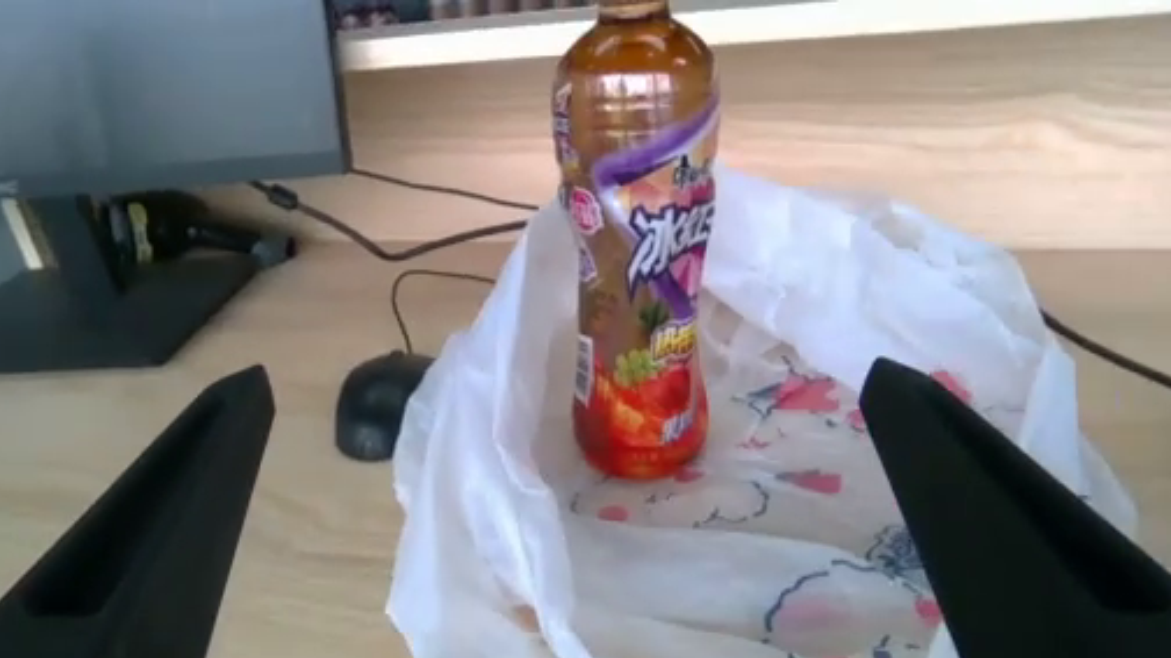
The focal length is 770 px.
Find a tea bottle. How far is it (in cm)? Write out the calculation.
Pixel: (642, 277)
Edge pixels: (577, 240), (707, 240)
Size in pixels = 707 - 577 = 130 px
Real size ≈ 5.3 cm
Distance from the camera = focal length · real size / size in pixels = 770 · 5.3 / 130 = 31.4 cm
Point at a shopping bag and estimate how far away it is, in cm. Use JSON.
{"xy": [825, 580], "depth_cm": 28.8}
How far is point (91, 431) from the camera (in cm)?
46.9
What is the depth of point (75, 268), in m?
0.610
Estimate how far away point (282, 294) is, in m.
0.617
